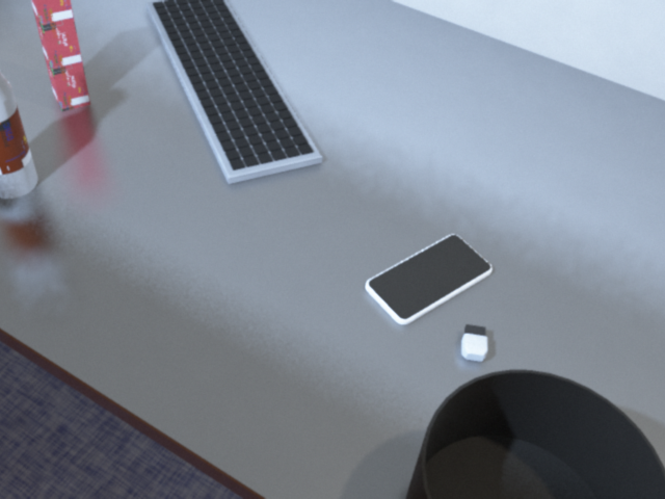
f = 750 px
the plug at (474,343) vs the keyboard at (232,89) closest:
The plug
the phone at (428,279) vs the point at (489,409) closest:
The point at (489,409)
the point at (516,429) vs the point at (380,145) closest:
The point at (516,429)
the point at (212,494) vs the point at (265,106) closest:
The point at (265,106)
the point at (447,434) vs the point at (645,263) closest:
The point at (447,434)
the keyboard at (232,89) → the phone at (428,279) length:
41.1 centimetres
true distance the point at (489,409) to the plug at (474,343):
10.7 centimetres
spatial distance the point at (645,263) to the point at (380,145):
36.9 centimetres
